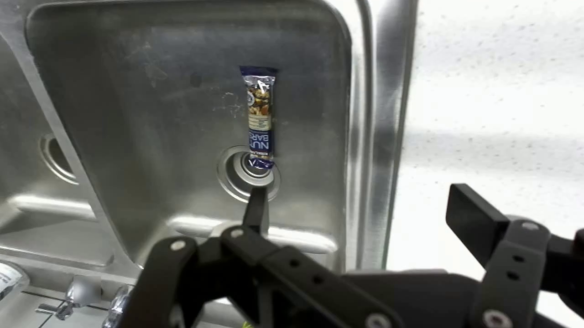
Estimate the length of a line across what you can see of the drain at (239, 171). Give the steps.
Real size ≈ 11.4 cm
Endpoints: (219, 158), (275, 194)
Apparent size = sqrt((275 - 219)^2 + (194 - 158)^2) = 67 px
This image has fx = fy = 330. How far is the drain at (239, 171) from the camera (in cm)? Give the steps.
Distance from the camera = focal length * real size / apparent size = 330 * 11.4 / 67 = 56.1 cm
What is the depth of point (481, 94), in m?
0.277
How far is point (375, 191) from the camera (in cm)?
35.2
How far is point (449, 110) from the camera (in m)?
0.291
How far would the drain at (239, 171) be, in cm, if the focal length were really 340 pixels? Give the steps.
Distance from the camera = focal length * real size / apparent size = 340 * 11.4 / 67 = 57.9 cm
